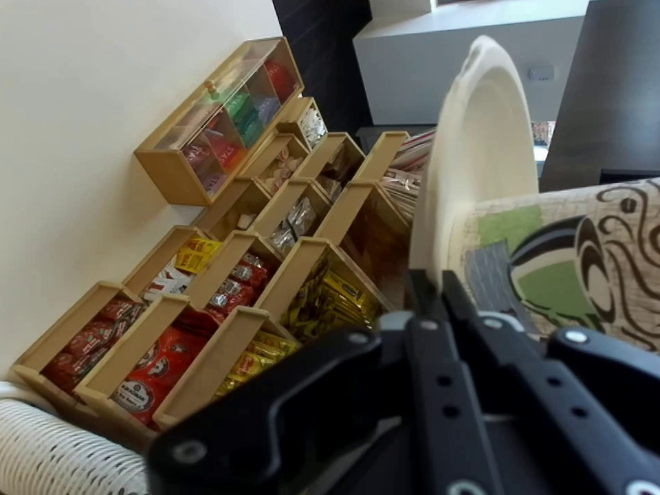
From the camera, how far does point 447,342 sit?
4.59 inches

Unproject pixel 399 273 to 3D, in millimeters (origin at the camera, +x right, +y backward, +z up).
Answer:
(122, -877, -45)

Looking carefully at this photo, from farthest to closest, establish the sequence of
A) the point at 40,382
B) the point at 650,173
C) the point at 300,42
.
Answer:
1. the point at 300,42
2. the point at 40,382
3. the point at 650,173

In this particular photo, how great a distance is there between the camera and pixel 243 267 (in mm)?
777

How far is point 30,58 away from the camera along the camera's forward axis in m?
0.645

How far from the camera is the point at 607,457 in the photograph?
0.241 ft

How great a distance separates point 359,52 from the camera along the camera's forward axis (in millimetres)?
2898

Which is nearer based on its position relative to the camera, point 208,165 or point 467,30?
point 208,165

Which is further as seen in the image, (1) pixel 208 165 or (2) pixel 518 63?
(2) pixel 518 63

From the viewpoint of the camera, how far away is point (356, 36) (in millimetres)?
2918

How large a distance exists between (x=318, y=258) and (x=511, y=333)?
588 millimetres

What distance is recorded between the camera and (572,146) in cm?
52.7

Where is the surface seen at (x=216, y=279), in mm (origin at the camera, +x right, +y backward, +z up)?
(-166, -741, -47)

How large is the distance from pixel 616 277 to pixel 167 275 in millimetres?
708

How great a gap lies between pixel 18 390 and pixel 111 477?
9.49 inches

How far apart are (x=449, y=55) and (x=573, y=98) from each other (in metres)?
2.279

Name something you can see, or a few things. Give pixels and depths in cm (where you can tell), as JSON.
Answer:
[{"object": "plate", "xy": [492, 137]}, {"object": "cup", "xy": [623, 275], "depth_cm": 18.3}]

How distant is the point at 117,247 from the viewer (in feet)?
2.553
